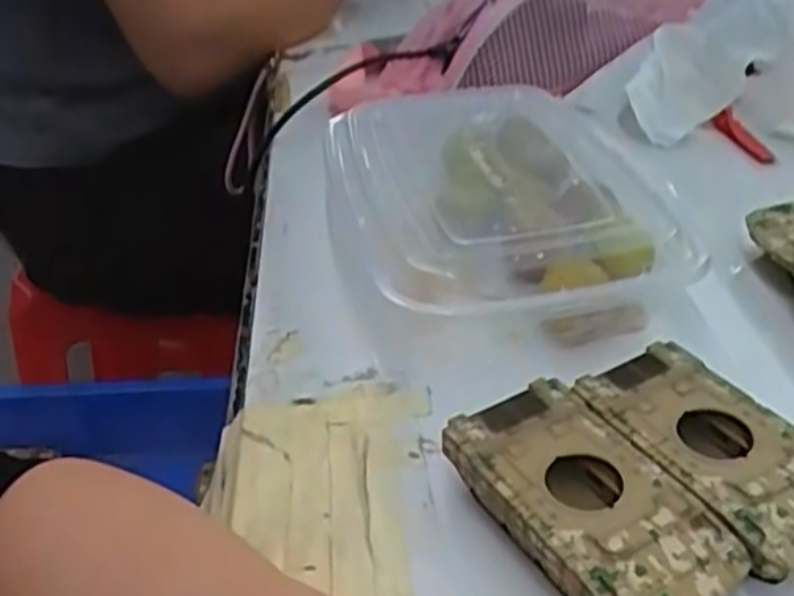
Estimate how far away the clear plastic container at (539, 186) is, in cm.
42.4
